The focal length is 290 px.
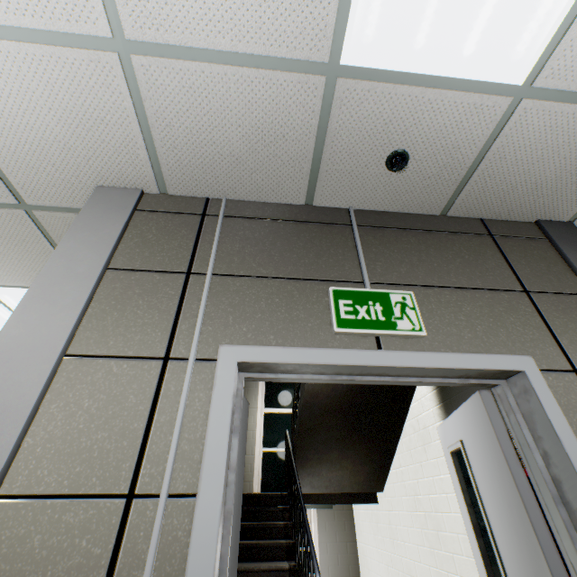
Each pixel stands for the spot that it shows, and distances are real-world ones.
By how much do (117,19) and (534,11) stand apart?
1.83 m

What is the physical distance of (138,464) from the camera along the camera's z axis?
3.44 feet

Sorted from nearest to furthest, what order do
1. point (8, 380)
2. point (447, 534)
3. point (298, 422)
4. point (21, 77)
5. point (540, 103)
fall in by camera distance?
point (8, 380) < point (21, 77) < point (540, 103) < point (447, 534) < point (298, 422)

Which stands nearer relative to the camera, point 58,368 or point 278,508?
point 58,368

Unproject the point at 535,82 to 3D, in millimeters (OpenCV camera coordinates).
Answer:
(1260, -1049, 1469)

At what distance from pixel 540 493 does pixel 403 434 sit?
10.4 ft

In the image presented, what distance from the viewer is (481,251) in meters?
1.93

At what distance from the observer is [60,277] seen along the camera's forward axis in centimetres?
146

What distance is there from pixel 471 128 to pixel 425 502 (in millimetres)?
4028

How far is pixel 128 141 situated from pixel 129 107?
195 mm

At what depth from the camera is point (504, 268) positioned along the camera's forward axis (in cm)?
186

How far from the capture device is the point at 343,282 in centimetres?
166

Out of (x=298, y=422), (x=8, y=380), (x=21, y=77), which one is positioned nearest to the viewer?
(x=8, y=380)

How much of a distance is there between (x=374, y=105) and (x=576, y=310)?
1.67 meters

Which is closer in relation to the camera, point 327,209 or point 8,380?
point 8,380

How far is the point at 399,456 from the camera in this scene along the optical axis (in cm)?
421

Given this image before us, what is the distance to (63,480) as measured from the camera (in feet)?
3.28

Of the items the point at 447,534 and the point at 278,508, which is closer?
the point at 447,534

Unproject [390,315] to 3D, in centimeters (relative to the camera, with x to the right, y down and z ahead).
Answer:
(54, 14, 151)

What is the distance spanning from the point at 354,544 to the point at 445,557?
11.3 feet

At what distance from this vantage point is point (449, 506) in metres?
3.08

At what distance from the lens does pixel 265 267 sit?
1.67 m

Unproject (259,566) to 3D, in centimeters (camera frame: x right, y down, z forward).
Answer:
(-33, 310, 321)
